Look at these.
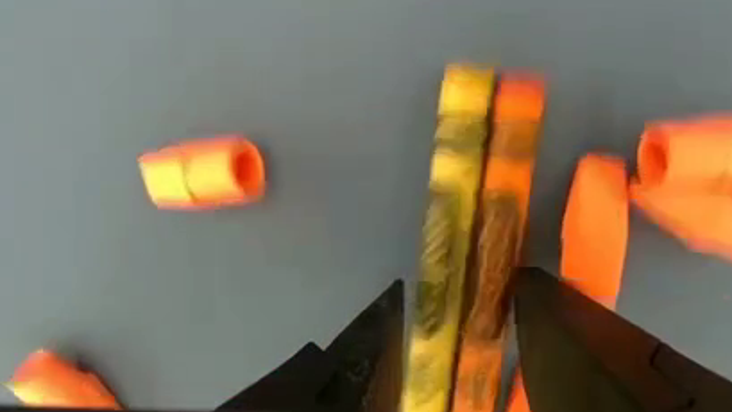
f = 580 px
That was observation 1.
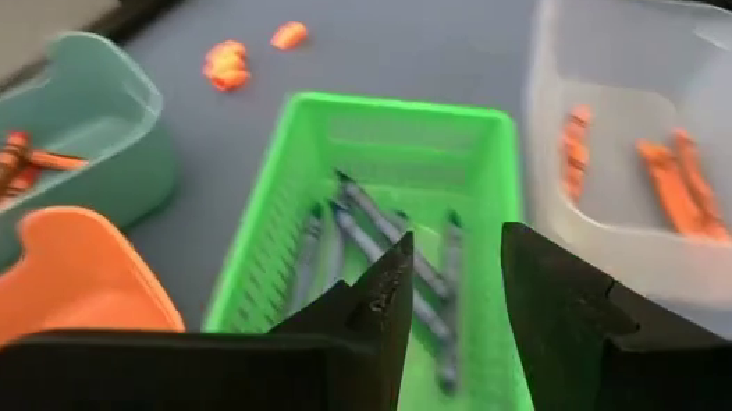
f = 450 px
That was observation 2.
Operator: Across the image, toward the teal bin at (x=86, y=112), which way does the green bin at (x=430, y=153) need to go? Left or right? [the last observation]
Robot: left
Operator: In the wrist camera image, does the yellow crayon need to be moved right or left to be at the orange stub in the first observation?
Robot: left
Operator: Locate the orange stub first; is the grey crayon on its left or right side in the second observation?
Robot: right
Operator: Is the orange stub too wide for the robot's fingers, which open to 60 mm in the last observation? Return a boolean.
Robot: false
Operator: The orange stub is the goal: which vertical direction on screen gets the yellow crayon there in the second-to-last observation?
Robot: down
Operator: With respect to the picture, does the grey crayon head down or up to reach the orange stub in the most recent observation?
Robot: up
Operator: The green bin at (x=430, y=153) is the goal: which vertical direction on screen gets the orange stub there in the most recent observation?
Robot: down
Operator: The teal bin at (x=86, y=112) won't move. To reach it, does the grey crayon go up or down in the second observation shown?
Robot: up
